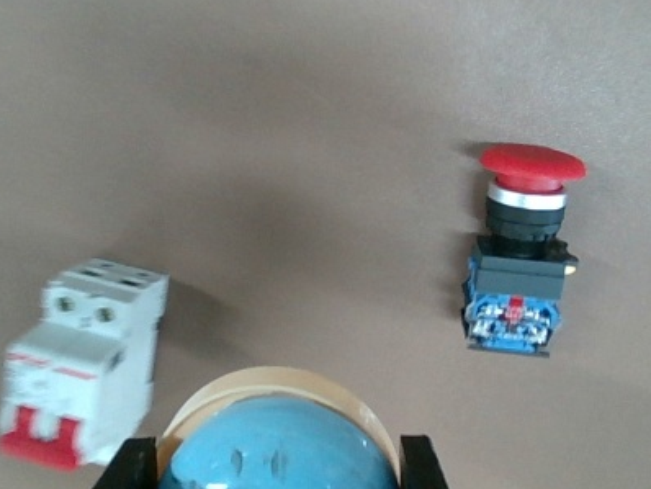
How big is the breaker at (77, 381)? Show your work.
Physical span ≈ 8.7 cm
Opposite edges: (65, 468), (95, 259)
Span in pixels = √((95 - 65)² + (468 - 259)²) = 211 px
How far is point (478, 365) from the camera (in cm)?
28.0
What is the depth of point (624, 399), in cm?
27.5
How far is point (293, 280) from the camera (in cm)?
28.1
